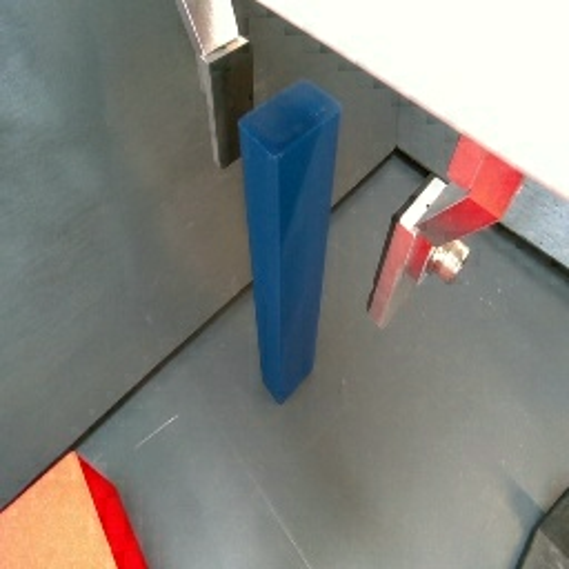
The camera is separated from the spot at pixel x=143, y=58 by 22.3 cm.
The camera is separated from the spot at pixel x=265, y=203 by 12.7 cm.
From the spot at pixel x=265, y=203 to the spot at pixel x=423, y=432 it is 16.4 cm.
